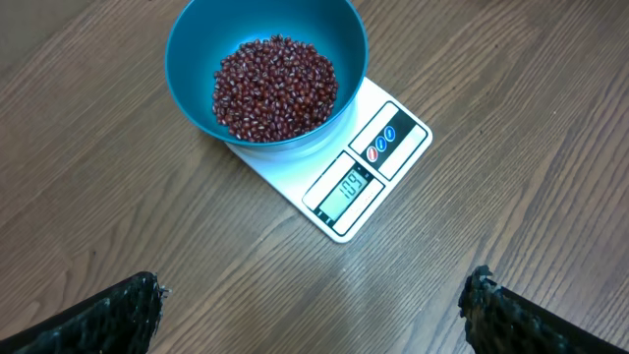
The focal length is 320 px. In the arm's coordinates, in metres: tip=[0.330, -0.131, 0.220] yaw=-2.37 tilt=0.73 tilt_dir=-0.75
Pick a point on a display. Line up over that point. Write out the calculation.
Display: at (346, 192)
Going straight down, the gripper lands at: (324, 275)
Offset right in the image ≈ 0.022 m
Offset up in the image ≈ 0.079 m
Image right, in the arm's axes = (cos(yaw), sin(yaw)) = (cos(-2.37), sin(-2.37)) = (-0.717, -0.697)
Image up, in the arm's axes = (-sin(yaw), cos(yaw)) = (0.697, -0.717)
Move = offset right × image right + offset up × image up = 0.022 × (-0.717, -0.697) + 0.079 × (0.697, -0.717) = (0.039, -0.072) m
New position = tip + move = (0.330, -0.131) + (0.039, -0.072) = (0.369, -0.203) m
Distance to move = √(0.039² + (-0.072)²) = 0.082 m
Lined up before moving (within 0.02 m)? 0.082 ≥ 0.02, so no
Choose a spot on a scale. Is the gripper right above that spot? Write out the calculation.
Scale: at (337, 175)
Going straight down, the gripper lands at: (324, 275)
Offset right in the image ≈ 0.014 m
Offset up in the image ≈ 0.096 m
Image right, in the arm's axes = (cos(yaw), sin(yaw)) = (cos(-2.37), sin(-2.37)) = (-0.717, -0.697)
Image up, in the arm's axes = (-sin(yaw), cos(yaw)) = (0.697, -0.717)
Move = offset right × image right + offset up × image up = 0.014 × (-0.717, -0.697) + 0.096 × (0.697, -0.717) = (0.057, -0.079) m
New position = tip + move = (0.330, -0.131) + (0.057, -0.079) = (0.387, -0.210) m
Distance to move = √(0.057² + (-0.079)²) = 0.097 m
Lined up (within 0.02 m)? 0.097 ≥ 0.02, so no
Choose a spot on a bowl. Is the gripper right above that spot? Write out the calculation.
Bowl: at (217, 25)
Going straight down, the gripper lands at: (324, 275)
Offset right in the image ≈ -0.100 m
Offset up in the image ≈ 0.228 m
Image right, in the arm's axes = (cos(yaw), sin(yaw)) = (cos(-2.37), sin(-2.37)) = (-0.717, -0.697)
Image up, in the arm's axes = (-sin(yaw), cos(yaw)) = (0.697, -0.717)
Move = offset right × image right + offset up × image up = -0.100 × (-0.717, -0.697) + 0.228 × (0.697, -0.717) = (0.231, -0.094) m
New position = tip + move = (0.330, -0.131) + (0.231, -0.094) = (0.561, -0.225) m
Distance to move = √(0.231² + (-0.094)²) = 0.249 m
Lined up (within 0.02 m)? 0.249 ≥ 0.02, so no
